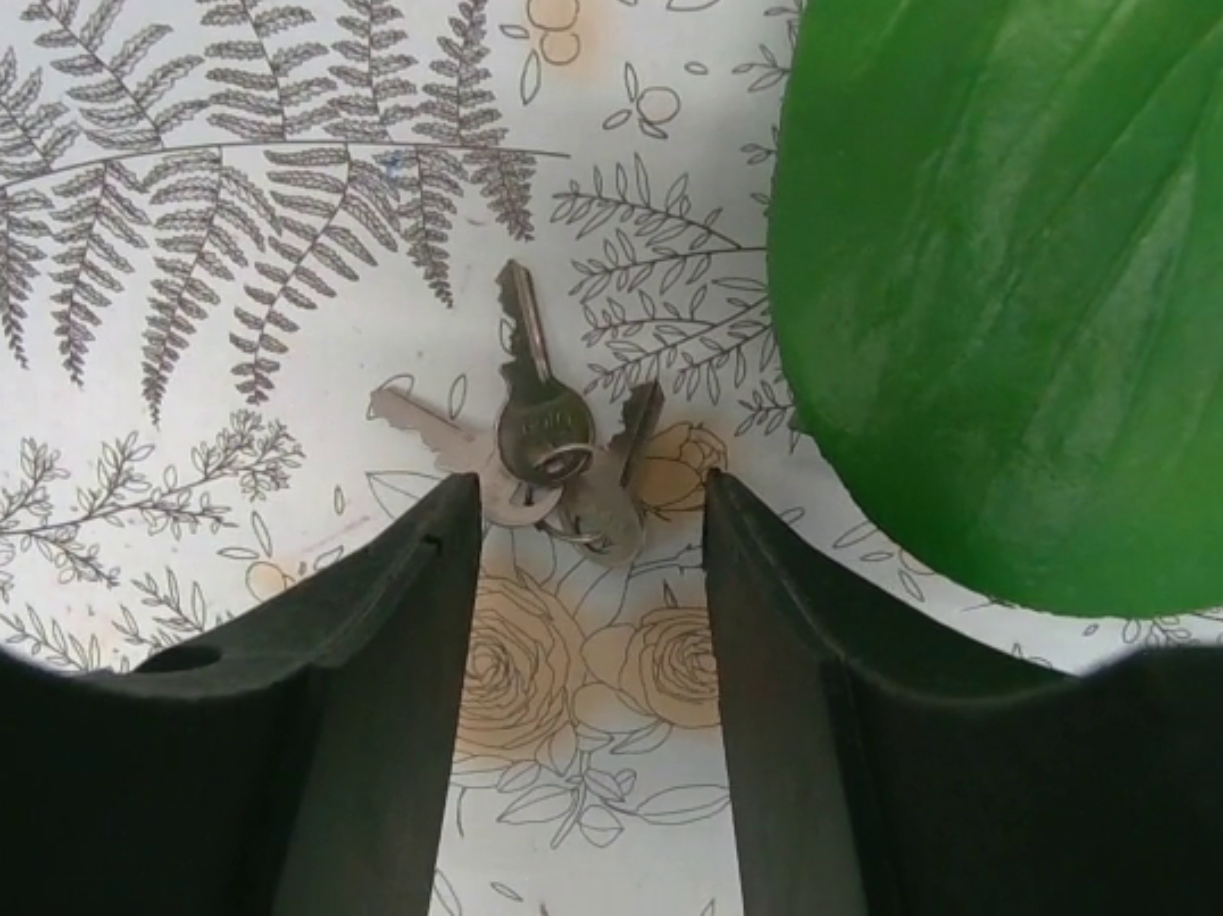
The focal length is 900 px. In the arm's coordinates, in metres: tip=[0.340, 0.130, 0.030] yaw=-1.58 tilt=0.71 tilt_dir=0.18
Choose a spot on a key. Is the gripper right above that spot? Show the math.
Key: pixel (514, 505)
Where the gripper would land: (604, 470)
Gap right in the image ≈ -0.017 m
Gap up in the image ≈ -0.008 m
Image right, in the arm's axes = (cos(yaw), sin(yaw)) = (cos(-1.58), sin(-1.58)) = (-0.009, -1.000)
Image up, in the arm's axes = (-sin(yaw), cos(yaw)) = (1.000, -0.009)
Move = gap right × image right + gap up × image up = -0.017 × (-0.009, -1.000) + (-0.008) × (1.000, -0.009) = (-0.008, 0.017) m
Goal = tip + move = (0.340, 0.130) + (-0.008, 0.017) = (0.332, 0.147) m
Distance to move = √((-0.008)² + 0.017²) = 0.019 m
Lined up (within 0.02 m)? 0.019 < 0.02, so yes
